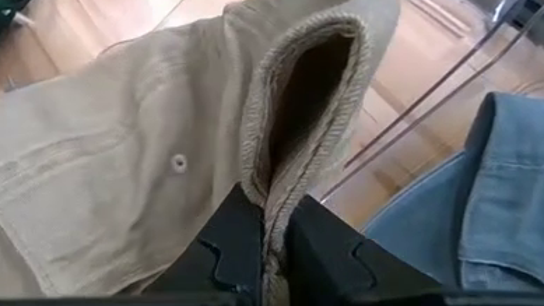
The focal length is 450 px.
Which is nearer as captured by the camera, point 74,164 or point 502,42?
point 74,164

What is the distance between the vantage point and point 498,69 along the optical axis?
12.60 inches

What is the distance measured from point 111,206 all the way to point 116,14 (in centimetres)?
33.1

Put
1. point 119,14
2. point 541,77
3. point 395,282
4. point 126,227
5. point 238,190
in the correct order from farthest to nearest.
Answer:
point 119,14, point 541,77, point 126,227, point 238,190, point 395,282

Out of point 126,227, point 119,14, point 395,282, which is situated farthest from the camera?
point 119,14

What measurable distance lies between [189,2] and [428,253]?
0.295 m

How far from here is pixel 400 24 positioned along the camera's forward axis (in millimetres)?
347

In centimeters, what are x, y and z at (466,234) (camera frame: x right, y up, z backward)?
(11.1, -4.6, -27.9)

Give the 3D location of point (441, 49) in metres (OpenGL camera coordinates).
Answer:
(0.120, 0.075, -0.335)

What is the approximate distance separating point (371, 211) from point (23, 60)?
40.6 cm

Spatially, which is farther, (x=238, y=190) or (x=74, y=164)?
(x=74, y=164)

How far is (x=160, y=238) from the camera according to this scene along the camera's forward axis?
0.567 feet

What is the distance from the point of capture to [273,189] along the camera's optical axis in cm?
9.5

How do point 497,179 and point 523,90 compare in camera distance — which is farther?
point 523,90

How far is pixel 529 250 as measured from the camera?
0.943 feet

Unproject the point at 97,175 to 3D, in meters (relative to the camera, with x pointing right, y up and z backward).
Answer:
(-0.069, -0.009, -0.175)

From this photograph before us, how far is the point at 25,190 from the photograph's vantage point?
17.0 cm

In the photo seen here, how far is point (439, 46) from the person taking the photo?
335 millimetres

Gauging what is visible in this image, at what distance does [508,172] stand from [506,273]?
0.062 meters

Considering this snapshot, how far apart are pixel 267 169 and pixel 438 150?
0.252m

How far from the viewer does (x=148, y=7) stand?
43.3 cm

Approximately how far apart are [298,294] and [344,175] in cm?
26.7

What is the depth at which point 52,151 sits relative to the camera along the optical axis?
0.571 feet
